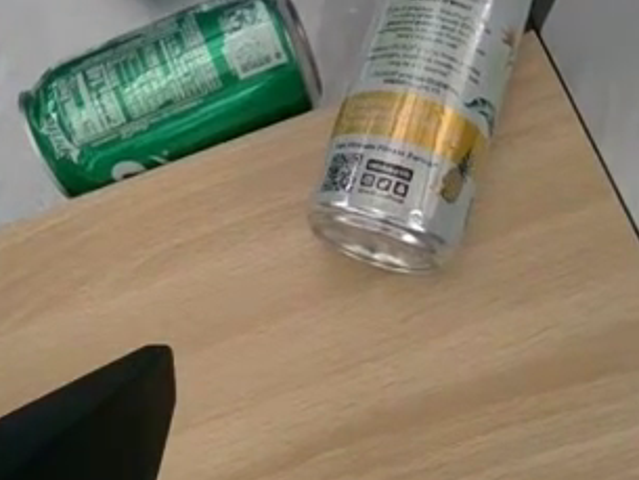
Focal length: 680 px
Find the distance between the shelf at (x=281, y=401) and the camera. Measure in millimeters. Depth: 263 millimeters.
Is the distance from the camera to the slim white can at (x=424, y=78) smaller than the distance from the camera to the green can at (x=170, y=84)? yes
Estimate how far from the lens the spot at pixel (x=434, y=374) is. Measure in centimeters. I'd estimate 26.0 centimeters.
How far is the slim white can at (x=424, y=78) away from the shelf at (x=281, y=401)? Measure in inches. Best guess: 5.2 inches.
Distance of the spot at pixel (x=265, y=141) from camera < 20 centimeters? no
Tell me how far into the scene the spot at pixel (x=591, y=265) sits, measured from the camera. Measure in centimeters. I'd say 26.4 centimeters.
